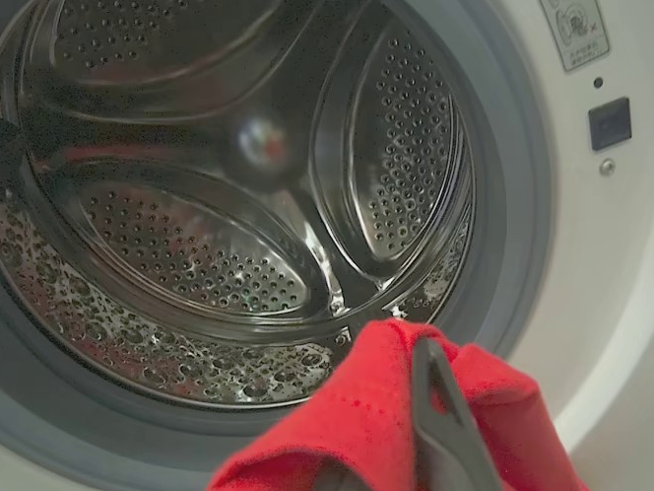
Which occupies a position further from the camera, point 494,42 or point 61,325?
point 61,325

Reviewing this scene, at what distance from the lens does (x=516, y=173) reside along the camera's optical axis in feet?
0.799

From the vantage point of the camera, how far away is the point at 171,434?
31.7 centimetres

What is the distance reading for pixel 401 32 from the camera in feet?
0.802

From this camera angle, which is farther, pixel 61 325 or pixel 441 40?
pixel 61 325

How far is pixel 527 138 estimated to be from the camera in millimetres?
238

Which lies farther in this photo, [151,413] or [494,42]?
[151,413]

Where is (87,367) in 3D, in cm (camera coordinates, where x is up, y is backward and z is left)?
(-8.0, -33.0, 15.6)

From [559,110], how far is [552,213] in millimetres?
54

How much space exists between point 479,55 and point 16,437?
322 millimetres

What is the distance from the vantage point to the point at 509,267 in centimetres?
26.6

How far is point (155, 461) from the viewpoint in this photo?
309mm

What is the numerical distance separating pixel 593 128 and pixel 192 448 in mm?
305

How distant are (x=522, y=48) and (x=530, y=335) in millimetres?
166

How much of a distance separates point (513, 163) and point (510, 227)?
35mm

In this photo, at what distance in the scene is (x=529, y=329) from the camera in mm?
287

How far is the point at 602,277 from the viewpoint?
10.34 inches

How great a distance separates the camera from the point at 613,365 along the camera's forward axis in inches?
11.13

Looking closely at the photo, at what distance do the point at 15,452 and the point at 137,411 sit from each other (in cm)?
6.7

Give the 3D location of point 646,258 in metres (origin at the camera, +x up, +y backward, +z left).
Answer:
(-0.006, -0.251, -0.181)

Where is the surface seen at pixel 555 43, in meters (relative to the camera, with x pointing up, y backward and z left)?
(0.095, -0.222, -0.107)
